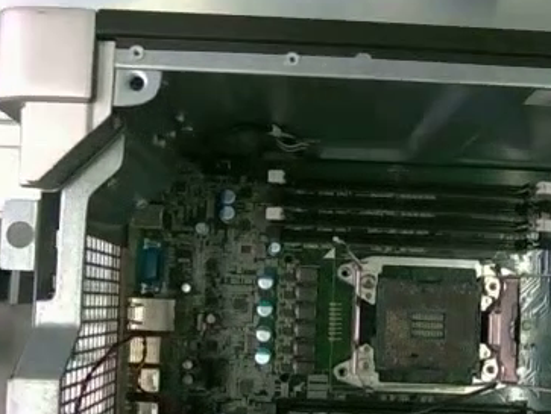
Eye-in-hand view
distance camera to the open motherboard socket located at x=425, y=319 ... 33.1 cm
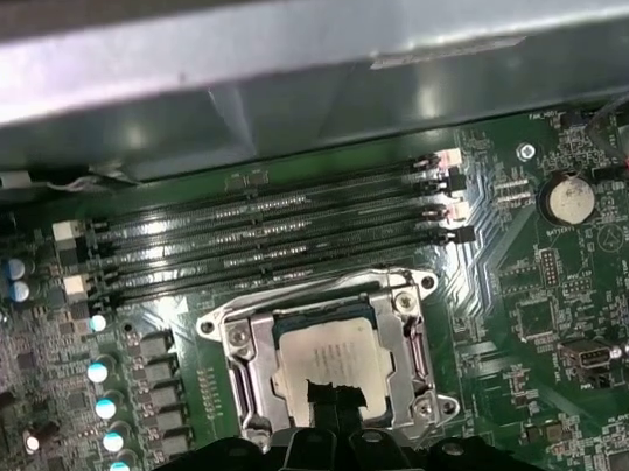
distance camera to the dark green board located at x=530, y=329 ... 20.6 cm
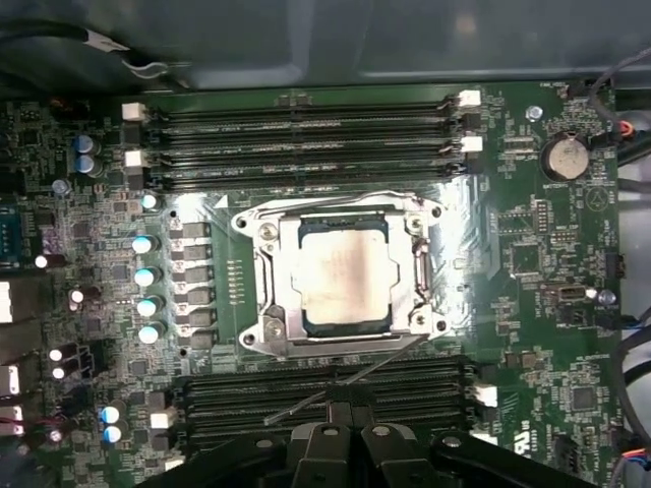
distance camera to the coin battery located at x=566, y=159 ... 19.7 cm
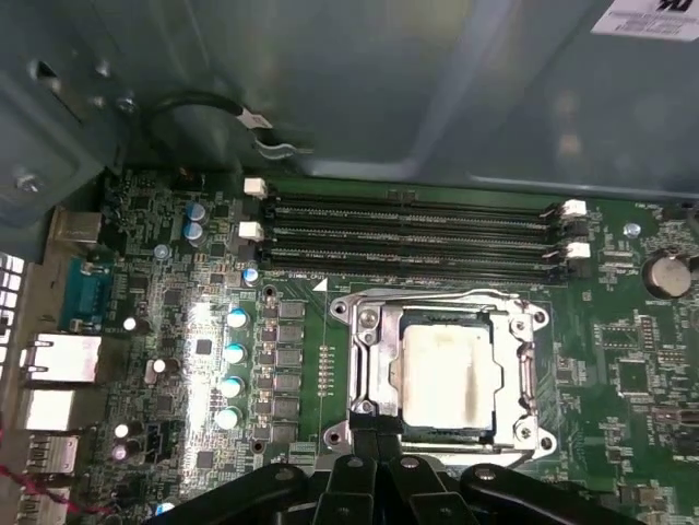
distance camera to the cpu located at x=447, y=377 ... 18.9 cm
